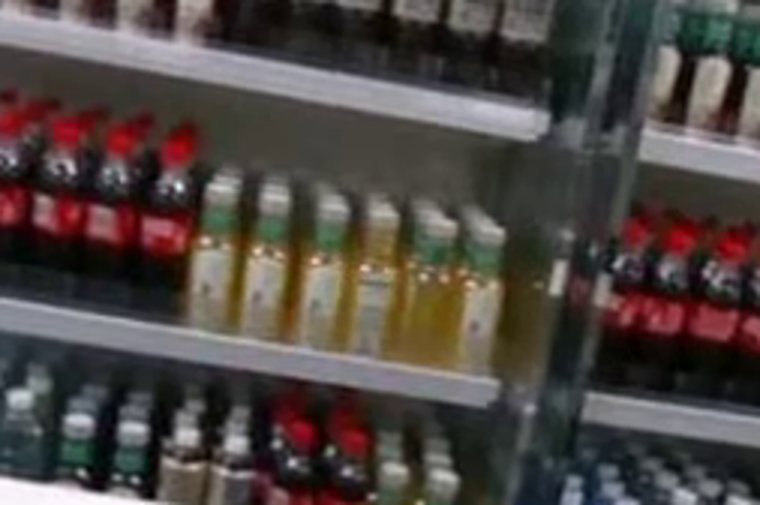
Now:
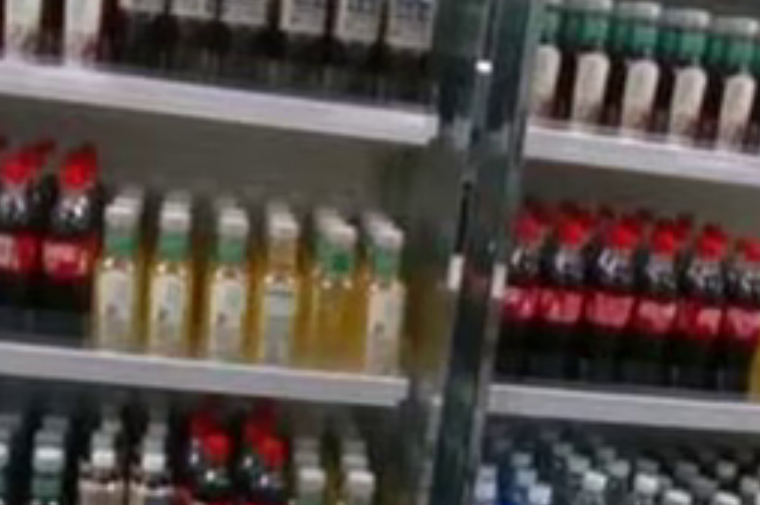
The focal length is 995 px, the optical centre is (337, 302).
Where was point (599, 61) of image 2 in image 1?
[720, 66]
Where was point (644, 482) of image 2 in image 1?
[736, 504]
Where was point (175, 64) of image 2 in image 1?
[286, 45]
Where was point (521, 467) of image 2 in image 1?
[607, 479]
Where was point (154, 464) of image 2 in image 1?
[237, 446]
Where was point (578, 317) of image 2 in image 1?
[679, 328]
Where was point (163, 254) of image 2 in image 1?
[260, 236]
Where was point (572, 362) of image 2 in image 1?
[669, 374]
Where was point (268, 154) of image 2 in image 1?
[374, 142]
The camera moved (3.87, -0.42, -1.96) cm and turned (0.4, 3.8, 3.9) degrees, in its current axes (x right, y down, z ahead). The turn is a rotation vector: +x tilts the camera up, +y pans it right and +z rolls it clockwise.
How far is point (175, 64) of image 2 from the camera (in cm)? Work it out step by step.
Same point in image 1: (286, 45)
Lens distortion: small
Corrected for the turn = (286, 45) rotated by (-0.4, -3.8, -3.9) degrees = (202, 57)
Disparity in x = 202 - 175 = 27 px
Pixels from centre = 202 - 337 = -135 px
Depth = (focal length × move right - pixels from centre × move ahead) / disparity = (995 × 3.87 - (-135) × (-1.96)) / 27 = (3850.65 - 264.6) / 27 = 3586.05 / 27 = 132.8 cm
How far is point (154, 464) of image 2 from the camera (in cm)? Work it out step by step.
Same point in image 1: (237, 446)
Lens distortion: small
Corrected for the turn = (237, 446) rotated by (-0.4, -3.8, -3.9) degrees = (180, 463)
Disparity in x = 180 - 154 = 26 px
Pixels from centre = 180 - 337 = -157 px
Depth = (focal length × move right - pixels from centre × move ahead) / disparity = (995 × 3.87 - (-157) × (-1.96)) / 26 = (3850.65 - 307.72) / 26 = 3542.93 / 26 = 136.3 cm
